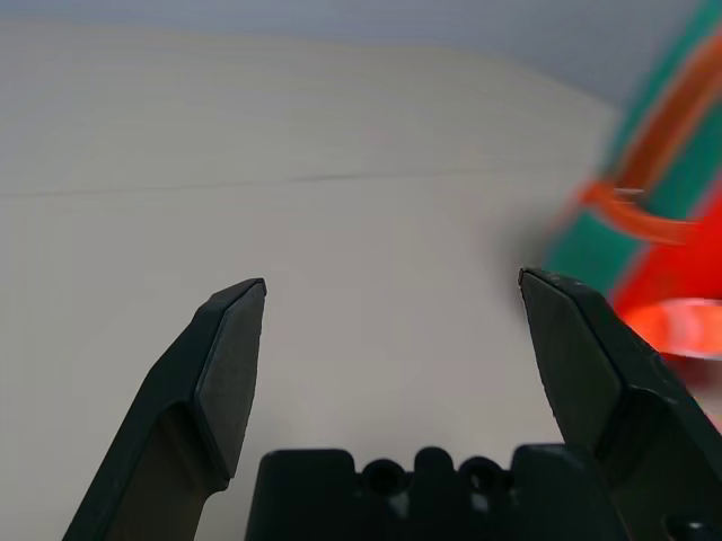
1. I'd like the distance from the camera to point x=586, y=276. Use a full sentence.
The camera sees point x=586, y=276 at a depth of 29.1 centimeters.
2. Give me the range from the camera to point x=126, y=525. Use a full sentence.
Point x=126, y=525 appears at a camera distance of 6.2 centimeters.
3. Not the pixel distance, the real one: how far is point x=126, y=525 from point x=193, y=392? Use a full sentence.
The real-world distance between point x=126, y=525 and point x=193, y=392 is approximately 2.1 centimeters.
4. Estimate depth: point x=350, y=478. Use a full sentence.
In camera coordinates, point x=350, y=478 has a depth of 6.4 centimeters.
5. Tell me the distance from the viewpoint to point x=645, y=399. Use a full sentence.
Point x=645, y=399 has a depth from the camera of 7.3 centimeters.
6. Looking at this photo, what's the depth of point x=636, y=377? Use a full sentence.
Along the camera's viewing axis, point x=636, y=377 is 7.5 centimeters out.
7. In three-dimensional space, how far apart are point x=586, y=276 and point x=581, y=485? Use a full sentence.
From point x=586, y=276 to point x=581, y=485 it is 26.0 centimeters.
